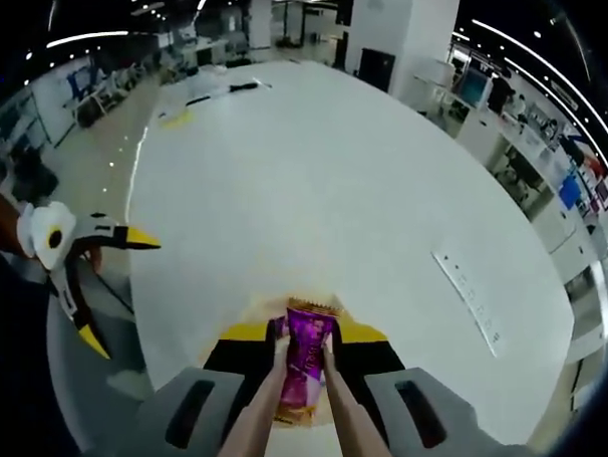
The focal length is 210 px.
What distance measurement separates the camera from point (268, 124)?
62.3 cm

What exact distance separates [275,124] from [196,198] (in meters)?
0.365

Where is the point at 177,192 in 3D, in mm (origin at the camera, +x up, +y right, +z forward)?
(86, -301, 436)

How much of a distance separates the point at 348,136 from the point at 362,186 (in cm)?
22.7

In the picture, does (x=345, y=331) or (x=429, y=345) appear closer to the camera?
(x=345, y=331)

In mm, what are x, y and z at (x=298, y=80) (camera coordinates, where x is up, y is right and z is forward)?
(788, -31, 940)

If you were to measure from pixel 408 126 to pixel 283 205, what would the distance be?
654 millimetres

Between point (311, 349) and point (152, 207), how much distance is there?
19.08 inches

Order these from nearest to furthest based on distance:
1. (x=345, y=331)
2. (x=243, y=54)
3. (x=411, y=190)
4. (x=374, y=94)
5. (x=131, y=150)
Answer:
(x=345, y=331) → (x=411, y=190) → (x=374, y=94) → (x=131, y=150) → (x=243, y=54)

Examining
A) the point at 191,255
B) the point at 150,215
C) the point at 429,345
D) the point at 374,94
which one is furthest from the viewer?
the point at 374,94

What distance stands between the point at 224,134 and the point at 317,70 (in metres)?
0.971

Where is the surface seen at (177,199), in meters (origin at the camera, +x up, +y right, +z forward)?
(0.067, -0.291, 0.424)

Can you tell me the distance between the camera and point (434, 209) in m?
0.455

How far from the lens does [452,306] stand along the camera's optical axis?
12.44 inches

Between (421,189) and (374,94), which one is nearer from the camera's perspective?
(421,189)

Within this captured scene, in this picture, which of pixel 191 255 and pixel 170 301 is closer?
pixel 170 301

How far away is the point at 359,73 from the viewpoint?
2064mm

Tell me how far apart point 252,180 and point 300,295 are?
287 millimetres

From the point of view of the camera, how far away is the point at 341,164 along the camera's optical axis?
1.703 feet

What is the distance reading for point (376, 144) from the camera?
593 mm

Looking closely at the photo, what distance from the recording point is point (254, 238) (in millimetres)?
380

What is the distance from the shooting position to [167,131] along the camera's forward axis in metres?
0.611

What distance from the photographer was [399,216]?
17.03 inches
